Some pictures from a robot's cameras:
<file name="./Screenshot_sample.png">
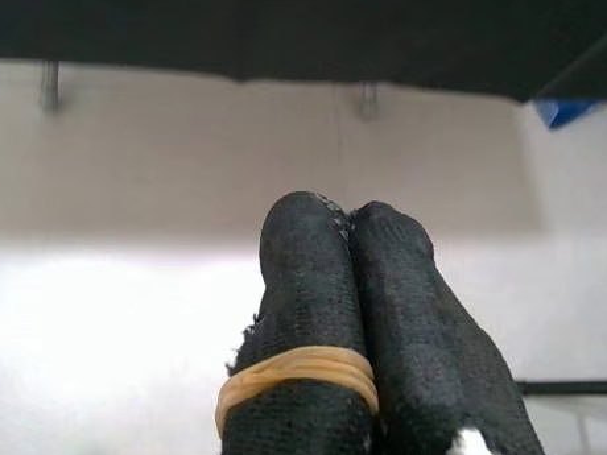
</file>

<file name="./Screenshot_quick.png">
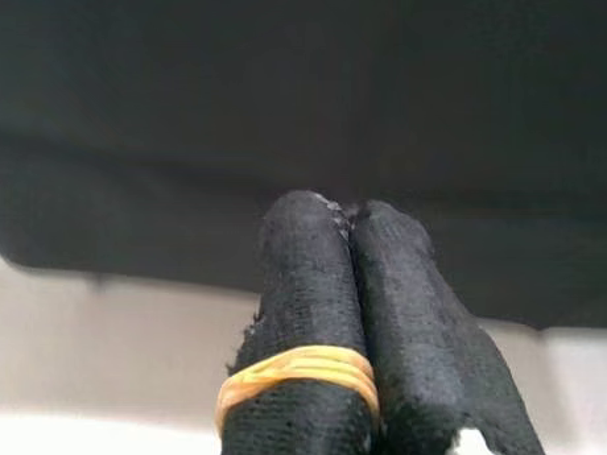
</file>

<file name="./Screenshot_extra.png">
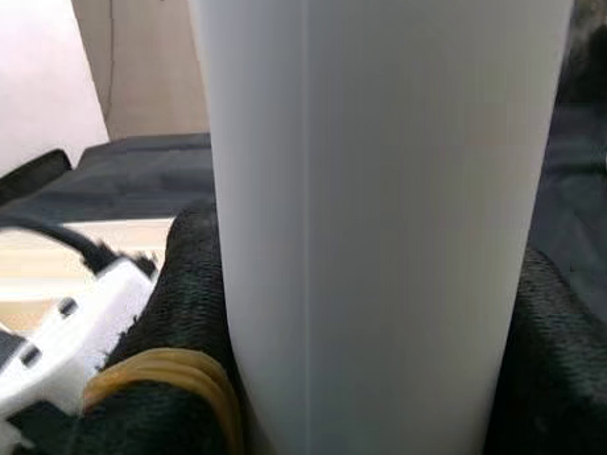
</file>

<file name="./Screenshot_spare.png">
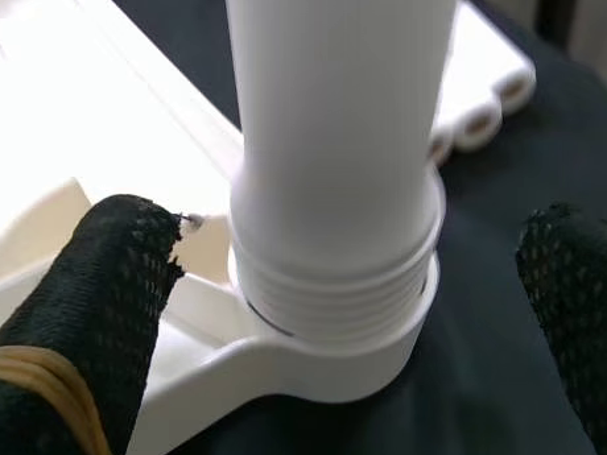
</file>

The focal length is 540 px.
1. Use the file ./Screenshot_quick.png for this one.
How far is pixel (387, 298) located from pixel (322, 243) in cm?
1.3 cm
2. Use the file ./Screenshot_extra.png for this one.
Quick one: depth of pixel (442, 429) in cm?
6.1 cm
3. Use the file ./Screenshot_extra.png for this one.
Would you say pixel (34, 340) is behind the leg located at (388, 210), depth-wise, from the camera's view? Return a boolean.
True
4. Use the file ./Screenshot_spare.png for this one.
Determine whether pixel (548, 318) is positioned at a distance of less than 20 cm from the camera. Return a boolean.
True
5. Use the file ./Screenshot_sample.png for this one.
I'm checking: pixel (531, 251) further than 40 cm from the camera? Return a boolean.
True
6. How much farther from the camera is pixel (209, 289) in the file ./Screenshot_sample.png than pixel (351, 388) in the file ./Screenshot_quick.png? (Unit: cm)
64.5 cm
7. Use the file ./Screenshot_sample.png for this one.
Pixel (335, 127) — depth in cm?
82.8 cm
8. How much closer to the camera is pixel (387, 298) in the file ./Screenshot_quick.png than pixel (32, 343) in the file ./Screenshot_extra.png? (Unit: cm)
8.1 cm
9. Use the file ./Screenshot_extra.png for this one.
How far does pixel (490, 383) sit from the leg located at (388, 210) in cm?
2.5 cm
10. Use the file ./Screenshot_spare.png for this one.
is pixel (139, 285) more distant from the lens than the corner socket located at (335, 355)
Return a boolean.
False
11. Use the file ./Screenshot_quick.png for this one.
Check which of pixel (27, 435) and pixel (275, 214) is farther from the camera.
Pixel (27, 435)
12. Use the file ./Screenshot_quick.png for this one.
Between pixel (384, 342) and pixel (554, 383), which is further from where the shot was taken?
Pixel (554, 383)
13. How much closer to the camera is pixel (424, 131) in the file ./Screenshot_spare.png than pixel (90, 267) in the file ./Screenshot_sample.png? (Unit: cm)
58.6 cm
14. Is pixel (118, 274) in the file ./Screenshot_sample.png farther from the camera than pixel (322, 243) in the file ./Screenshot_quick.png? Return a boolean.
True
